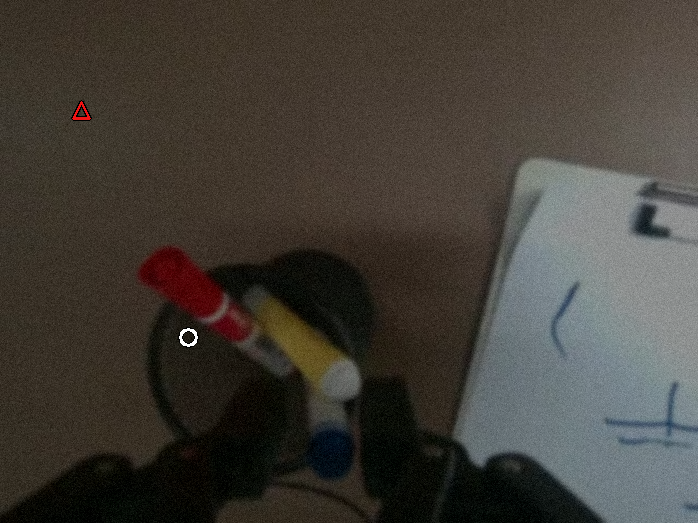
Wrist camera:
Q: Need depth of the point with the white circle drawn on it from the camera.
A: 19.7 centimetres
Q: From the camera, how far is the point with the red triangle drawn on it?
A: 27.0 centimetres
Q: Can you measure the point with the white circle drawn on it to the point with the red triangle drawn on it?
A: 18.1 centimetres
